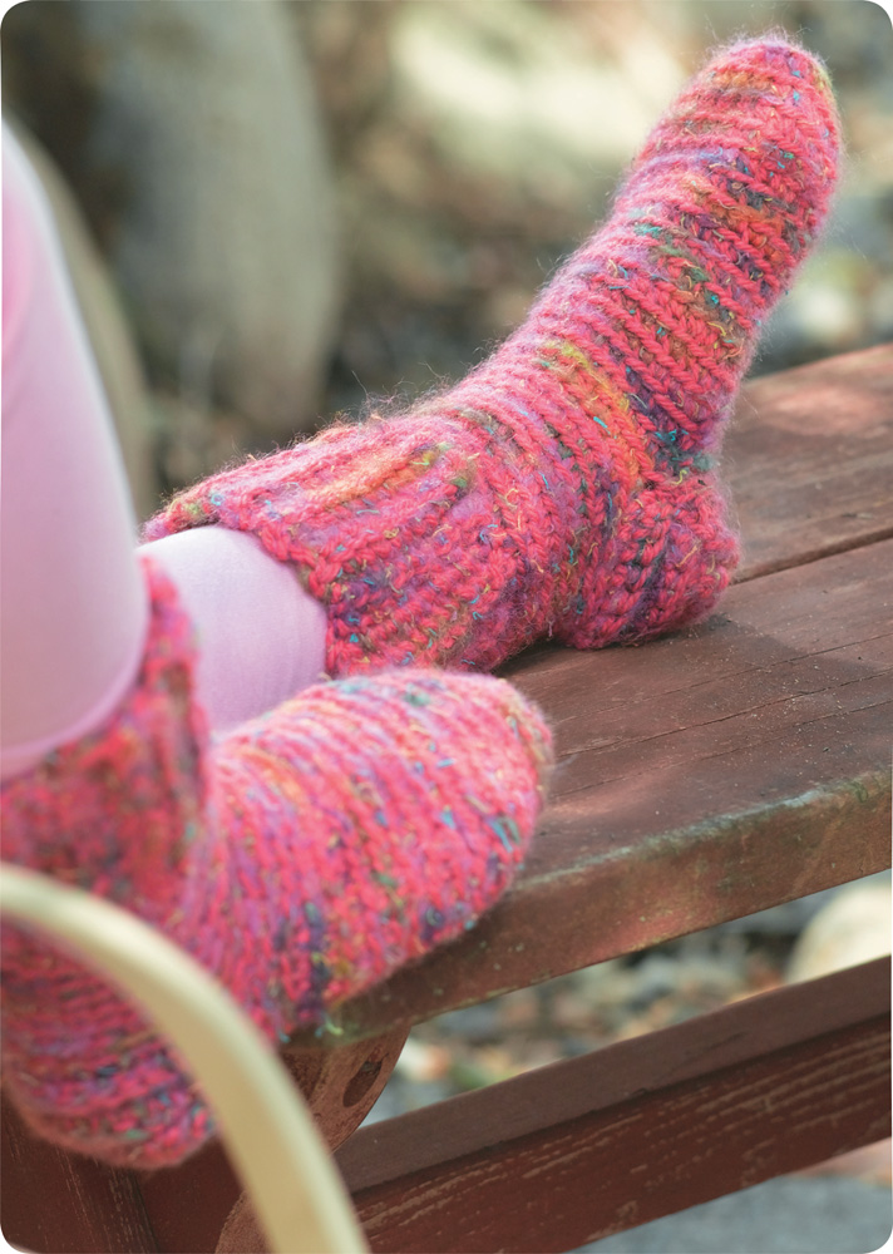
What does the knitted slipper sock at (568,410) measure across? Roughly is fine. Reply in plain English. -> roughly 11 cm
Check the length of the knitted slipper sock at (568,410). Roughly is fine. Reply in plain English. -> I'd say 26 cm.
